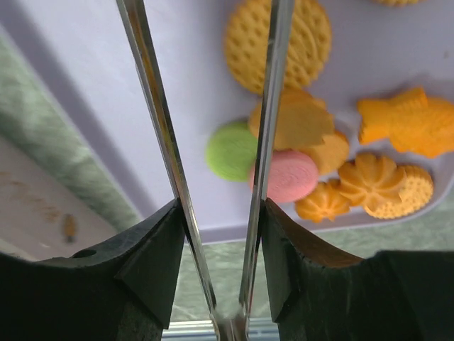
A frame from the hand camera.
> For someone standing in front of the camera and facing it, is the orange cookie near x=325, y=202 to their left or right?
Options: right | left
left
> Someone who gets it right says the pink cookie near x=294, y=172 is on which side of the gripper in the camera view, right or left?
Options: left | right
right
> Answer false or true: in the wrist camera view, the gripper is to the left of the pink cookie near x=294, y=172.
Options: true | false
true
